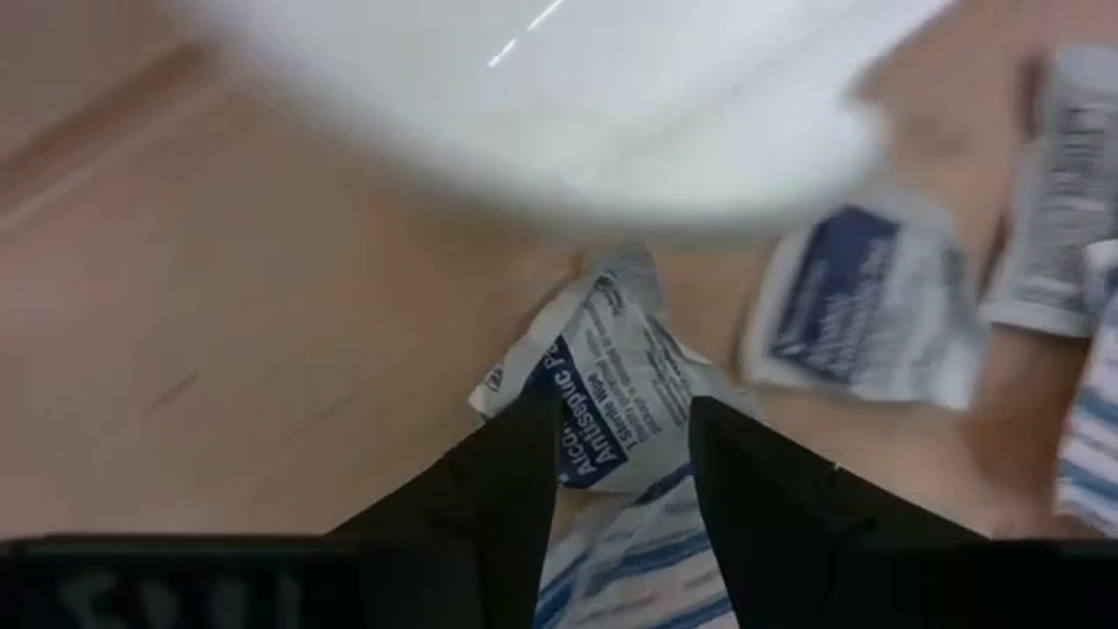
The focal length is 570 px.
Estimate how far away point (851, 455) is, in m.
0.120
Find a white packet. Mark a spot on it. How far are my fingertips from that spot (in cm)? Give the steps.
Where the fingertips would meet: at (616, 419), depth ≈ 11.0 cm
White packet: at (867, 331), depth ≈ 11.6 cm
Ahead = object depth - fingertip depth = 11.6 - 11.0 = 0.6 cm
Right of the fingertips ≈ 5.2 cm
Down from the fingertips ≈ -1.7 cm
Distance = sqrt(ahead^2 + right^2 + down^2) = sqrt(0.6^2 + 5.2^2 + (-1.7)^2) = 5.5 cm
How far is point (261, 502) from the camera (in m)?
0.098
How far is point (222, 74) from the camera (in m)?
0.091
